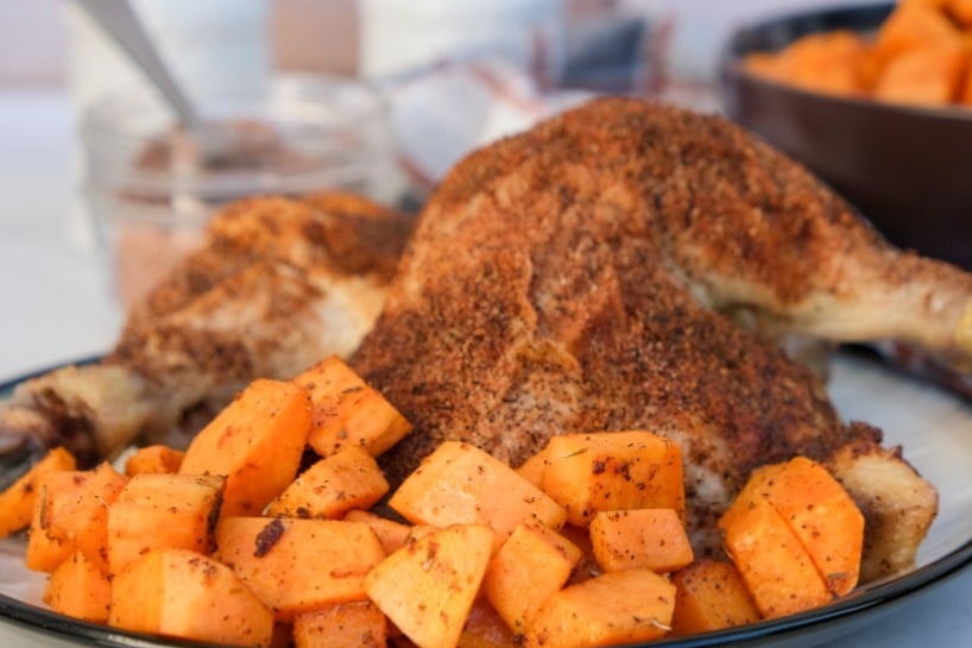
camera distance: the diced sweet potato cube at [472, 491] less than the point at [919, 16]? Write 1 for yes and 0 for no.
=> 1
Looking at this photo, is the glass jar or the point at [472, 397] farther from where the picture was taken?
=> the glass jar
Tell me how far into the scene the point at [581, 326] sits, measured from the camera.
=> approx. 0.483 meters
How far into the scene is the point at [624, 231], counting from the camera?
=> approx. 0.500 meters
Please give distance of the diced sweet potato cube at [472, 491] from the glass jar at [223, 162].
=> approx. 0.286 meters
